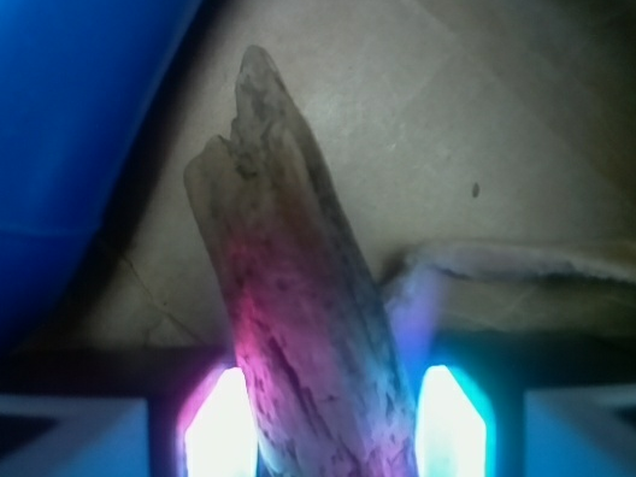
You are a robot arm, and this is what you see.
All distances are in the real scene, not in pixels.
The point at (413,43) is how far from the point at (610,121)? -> 46 mm
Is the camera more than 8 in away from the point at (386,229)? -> no
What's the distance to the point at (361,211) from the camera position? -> 86 mm
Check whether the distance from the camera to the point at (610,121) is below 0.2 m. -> yes
